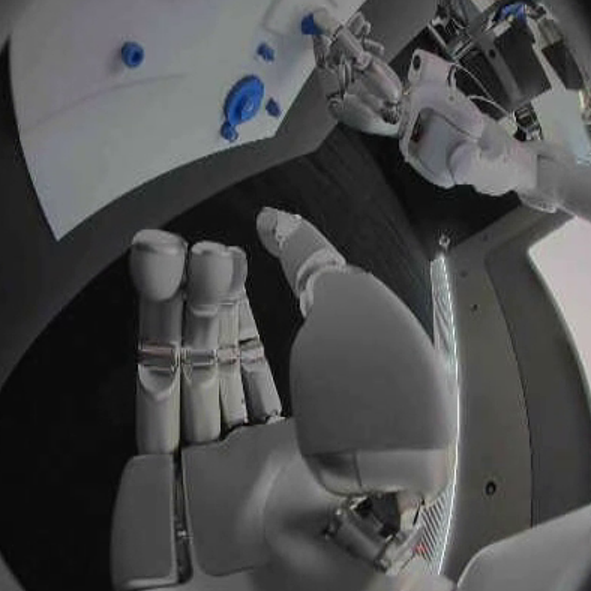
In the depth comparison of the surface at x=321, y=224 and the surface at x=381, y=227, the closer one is the surface at x=321, y=224.
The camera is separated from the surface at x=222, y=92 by 7in.
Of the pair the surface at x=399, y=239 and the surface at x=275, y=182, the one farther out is the surface at x=399, y=239.
